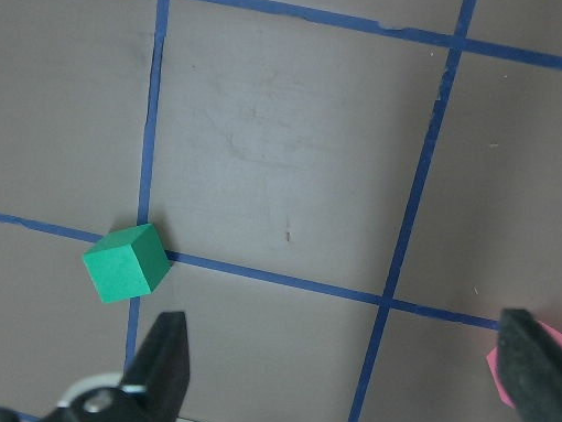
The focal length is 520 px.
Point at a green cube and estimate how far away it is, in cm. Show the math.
Pixel: (127, 263)
Opposite edges: (91, 277), (163, 250)
Size in pixels = √((163 − 91)² + (277 − 250)²) = 77 px
True size ≈ 6.6 cm
Depth = focal length × true size ÷ size in pixels = 520 × 6.6 ÷ 77 = 44.6 cm
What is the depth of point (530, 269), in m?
0.458
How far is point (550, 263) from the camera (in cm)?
45.4
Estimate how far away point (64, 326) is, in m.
0.536
